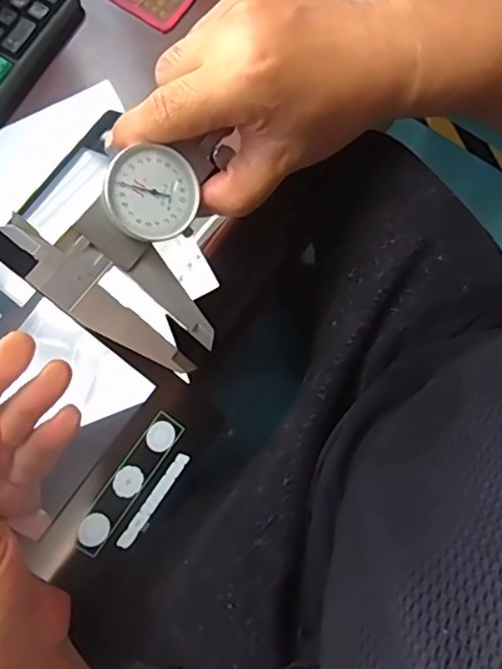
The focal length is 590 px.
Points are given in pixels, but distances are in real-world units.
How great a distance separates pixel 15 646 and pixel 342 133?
24.5 centimetres

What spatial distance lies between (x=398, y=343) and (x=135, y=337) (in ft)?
1.070

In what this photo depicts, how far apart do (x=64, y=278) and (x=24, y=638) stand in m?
0.138

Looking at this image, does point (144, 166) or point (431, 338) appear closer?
point (144, 166)

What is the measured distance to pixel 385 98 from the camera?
0.253 m

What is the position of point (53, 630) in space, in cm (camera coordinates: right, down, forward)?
(-7.9, 11.7, 25.1)

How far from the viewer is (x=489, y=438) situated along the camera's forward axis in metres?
0.341

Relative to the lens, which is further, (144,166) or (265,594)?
(265,594)

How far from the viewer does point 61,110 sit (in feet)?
1.601

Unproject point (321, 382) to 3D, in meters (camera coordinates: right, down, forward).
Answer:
(0.066, 0.042, 0.553)

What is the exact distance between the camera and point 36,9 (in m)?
0.480

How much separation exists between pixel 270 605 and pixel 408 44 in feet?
1.403

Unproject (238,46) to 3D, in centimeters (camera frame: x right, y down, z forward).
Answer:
(-0.5, -11.7, 22.8)

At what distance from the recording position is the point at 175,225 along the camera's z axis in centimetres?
26.3

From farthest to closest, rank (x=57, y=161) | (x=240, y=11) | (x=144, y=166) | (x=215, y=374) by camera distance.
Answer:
(x=215, y=374) → (x=57, y=161) → (x=144, y=166) → (x=240, y=11)

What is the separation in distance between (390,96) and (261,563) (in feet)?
1.271

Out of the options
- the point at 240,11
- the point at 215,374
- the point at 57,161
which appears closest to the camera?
the point at 240,11

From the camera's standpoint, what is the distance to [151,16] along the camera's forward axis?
0.499 m

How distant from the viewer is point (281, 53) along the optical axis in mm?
228

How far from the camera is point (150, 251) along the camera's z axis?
0.878 feet

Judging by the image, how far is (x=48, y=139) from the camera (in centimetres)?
48.3

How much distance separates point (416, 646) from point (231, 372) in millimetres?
803

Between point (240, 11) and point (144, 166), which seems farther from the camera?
point (144, 166)
